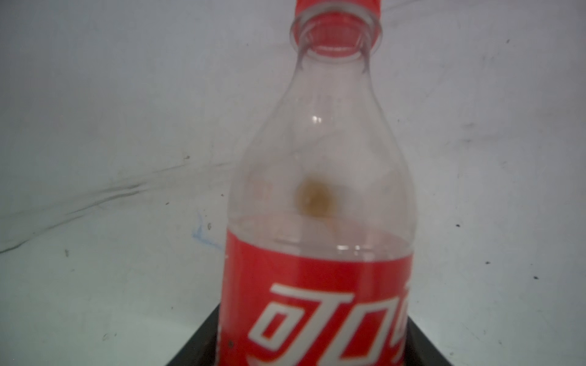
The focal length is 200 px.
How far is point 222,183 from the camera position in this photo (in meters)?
0.104

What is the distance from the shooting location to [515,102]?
10.6 cm

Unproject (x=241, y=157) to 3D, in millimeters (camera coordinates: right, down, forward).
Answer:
(-29, -12, 104)

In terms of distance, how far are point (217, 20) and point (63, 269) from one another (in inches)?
5.44

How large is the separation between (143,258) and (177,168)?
4.6cm

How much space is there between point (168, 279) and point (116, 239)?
3.1 cm

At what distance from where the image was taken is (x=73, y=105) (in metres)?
0.100

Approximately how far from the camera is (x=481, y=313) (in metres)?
0.110

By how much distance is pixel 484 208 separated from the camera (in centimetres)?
10.8

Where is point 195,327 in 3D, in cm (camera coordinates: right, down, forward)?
(-5.4, 6.9, 10.5)

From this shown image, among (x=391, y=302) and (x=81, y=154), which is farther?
(x=81, y=154)

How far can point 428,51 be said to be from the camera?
0.103 meters

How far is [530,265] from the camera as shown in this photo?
0.362ft

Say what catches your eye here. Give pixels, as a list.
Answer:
- cola bottle (317, 221)

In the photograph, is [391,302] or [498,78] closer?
[391,302]

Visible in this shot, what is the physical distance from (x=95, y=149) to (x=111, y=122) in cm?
1.5

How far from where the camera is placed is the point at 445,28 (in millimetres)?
103
